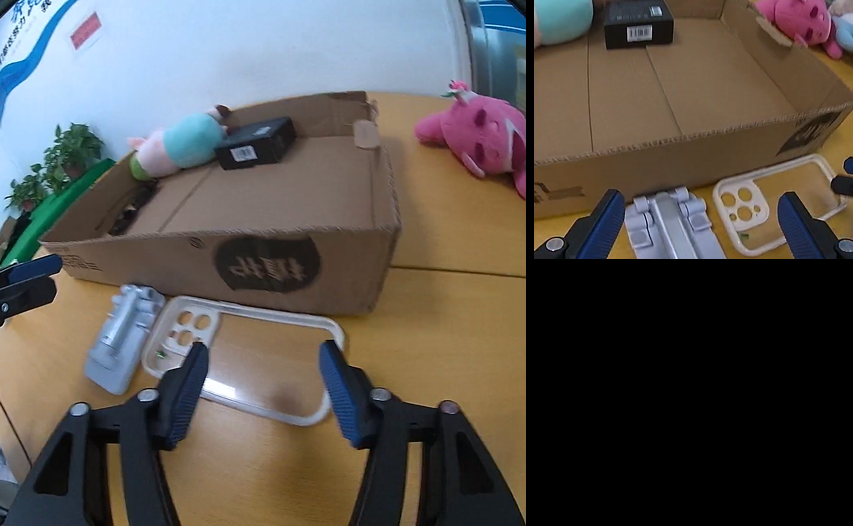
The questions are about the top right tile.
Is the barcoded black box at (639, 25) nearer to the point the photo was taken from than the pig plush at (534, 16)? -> No.
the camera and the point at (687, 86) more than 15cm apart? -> Yes.
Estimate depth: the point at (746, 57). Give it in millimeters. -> 383mm.
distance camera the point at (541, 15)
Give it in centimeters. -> 25.6cm.
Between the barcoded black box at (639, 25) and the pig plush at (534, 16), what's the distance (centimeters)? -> 14.6cm.
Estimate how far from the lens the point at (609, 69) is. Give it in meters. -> 0.299m.
